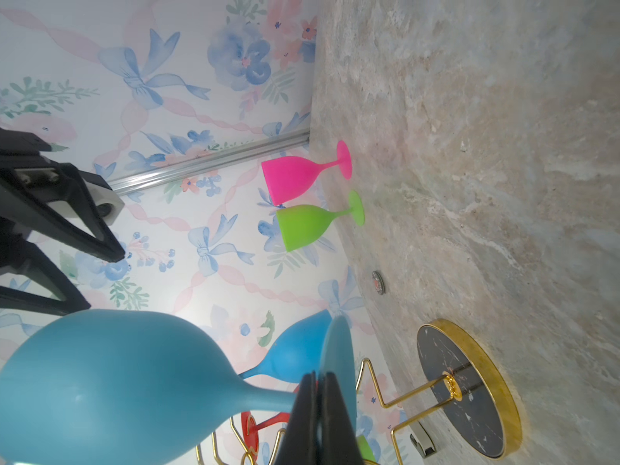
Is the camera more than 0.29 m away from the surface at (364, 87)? Yes.
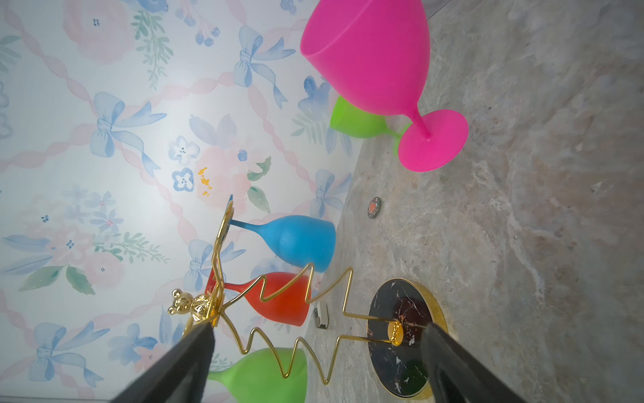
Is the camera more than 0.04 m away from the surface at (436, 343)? Yes.
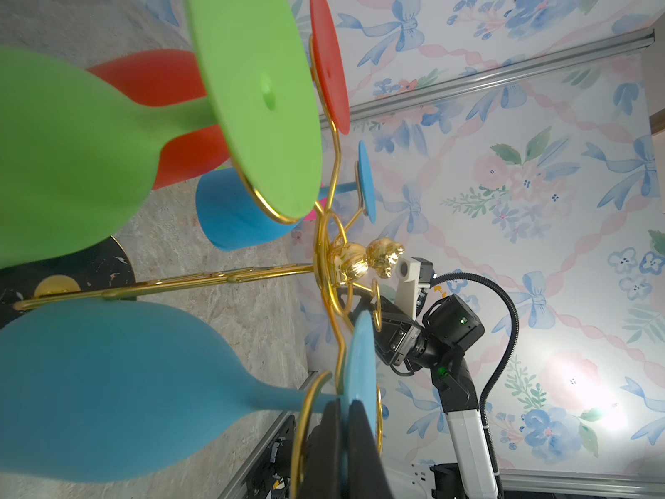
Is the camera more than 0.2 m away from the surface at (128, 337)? No.
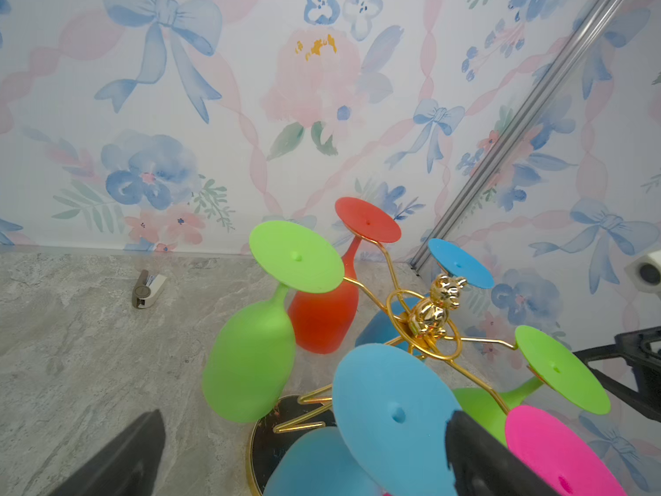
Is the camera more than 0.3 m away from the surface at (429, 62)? Yes.
